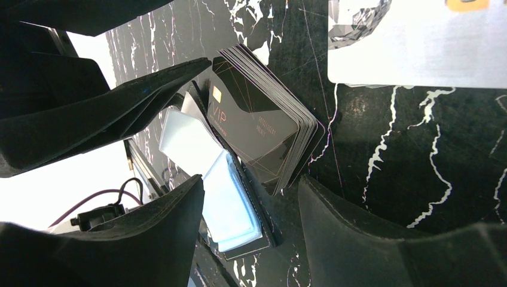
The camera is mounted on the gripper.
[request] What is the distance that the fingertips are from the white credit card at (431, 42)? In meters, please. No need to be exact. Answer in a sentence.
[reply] The gap from the gripper tips to the white credit card at (431, 42) is around 0.11 m.
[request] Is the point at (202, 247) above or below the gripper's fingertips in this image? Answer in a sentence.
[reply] In the image, the point at (202, 247) is below the gripper's fingertips.
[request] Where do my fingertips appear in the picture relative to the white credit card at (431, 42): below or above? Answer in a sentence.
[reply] The fingertips appear below the white credit card at (431, 42) in the picture.
